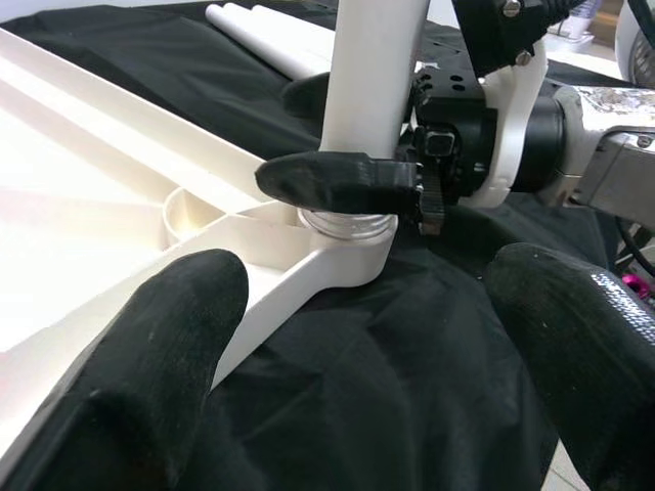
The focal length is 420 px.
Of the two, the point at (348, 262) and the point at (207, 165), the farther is the point at (207, 165).
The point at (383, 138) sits 7.1 inches from the camera.
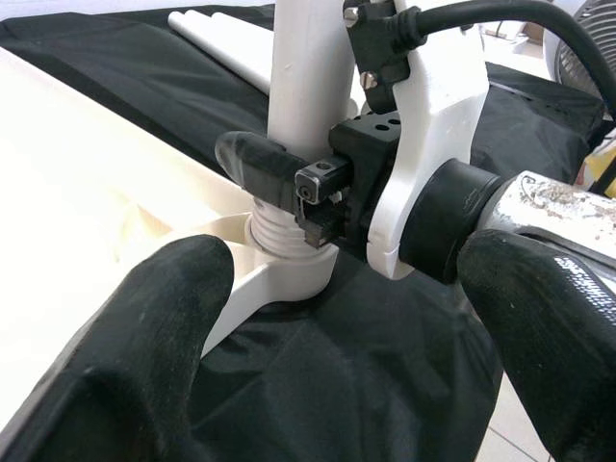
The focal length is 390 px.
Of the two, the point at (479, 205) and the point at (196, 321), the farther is the point at (479, 205).
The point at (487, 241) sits 3.6 inches from the camera.
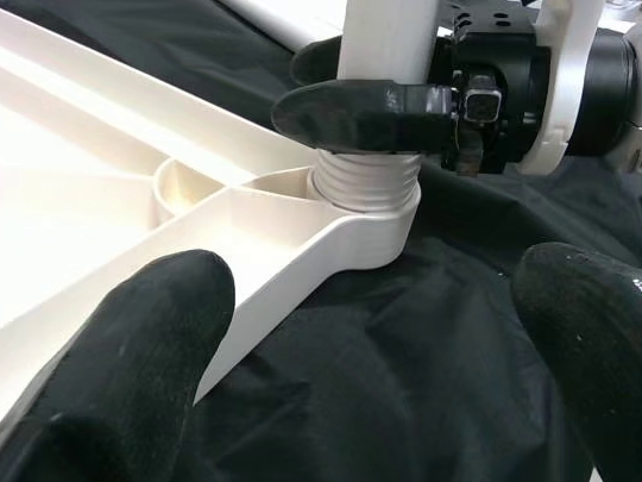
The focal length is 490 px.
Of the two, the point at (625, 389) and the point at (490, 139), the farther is the point at (490, 139).
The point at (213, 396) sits 6.5 inches from the camera.
